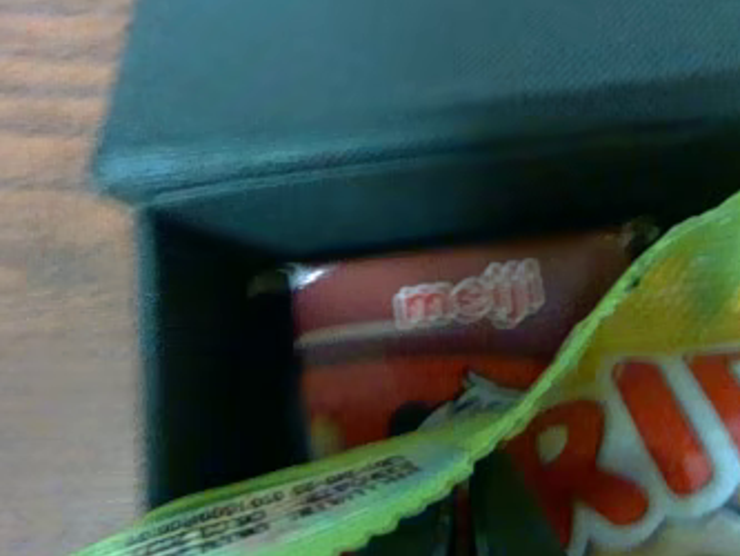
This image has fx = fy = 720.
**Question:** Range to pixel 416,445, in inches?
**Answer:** 3.8 in

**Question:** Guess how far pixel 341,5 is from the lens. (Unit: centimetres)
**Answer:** 10.1 cm

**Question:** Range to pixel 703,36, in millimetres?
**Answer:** 92 mm

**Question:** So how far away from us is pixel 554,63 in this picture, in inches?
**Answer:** 3.6 in

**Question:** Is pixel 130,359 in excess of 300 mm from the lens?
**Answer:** no

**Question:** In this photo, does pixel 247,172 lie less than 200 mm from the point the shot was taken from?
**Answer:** yes

